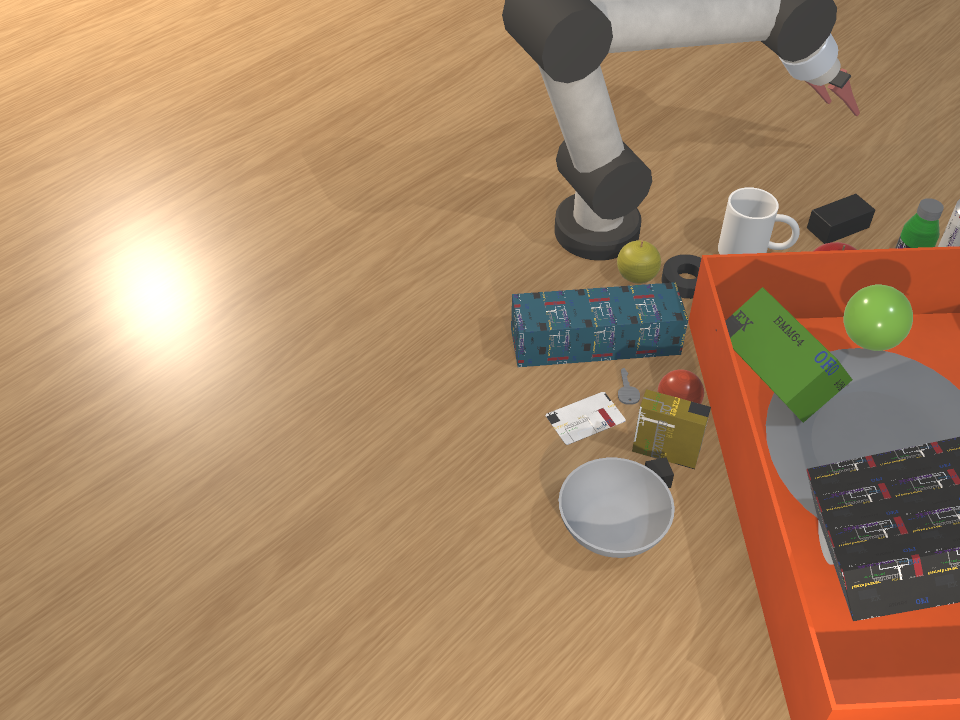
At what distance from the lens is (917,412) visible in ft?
4.21

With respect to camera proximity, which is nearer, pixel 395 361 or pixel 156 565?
pixel 156 565

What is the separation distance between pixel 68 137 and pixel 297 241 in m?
0.47

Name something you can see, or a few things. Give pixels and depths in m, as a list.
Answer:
- box [598, 324]: 1.338 m
- mug [751, 229]: 1.459 m

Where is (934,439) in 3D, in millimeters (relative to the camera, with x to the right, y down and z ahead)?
(539, 94, 1263)

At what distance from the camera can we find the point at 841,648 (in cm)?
111.0

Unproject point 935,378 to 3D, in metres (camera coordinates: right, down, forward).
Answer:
(0.555, 0.023, 1.298)

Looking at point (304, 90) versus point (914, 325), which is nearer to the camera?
point (914, 325)

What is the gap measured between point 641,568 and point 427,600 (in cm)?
23.9

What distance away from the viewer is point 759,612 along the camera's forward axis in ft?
3.75

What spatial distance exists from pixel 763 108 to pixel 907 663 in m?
0.99

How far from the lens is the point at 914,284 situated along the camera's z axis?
4.589 feet

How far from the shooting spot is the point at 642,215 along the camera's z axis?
158.4cm

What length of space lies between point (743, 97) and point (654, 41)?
21.10 inches

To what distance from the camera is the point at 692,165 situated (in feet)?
5.47

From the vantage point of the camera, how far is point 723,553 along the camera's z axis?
1191 millimetres

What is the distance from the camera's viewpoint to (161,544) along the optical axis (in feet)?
3.93

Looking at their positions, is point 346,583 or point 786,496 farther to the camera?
point 786,496
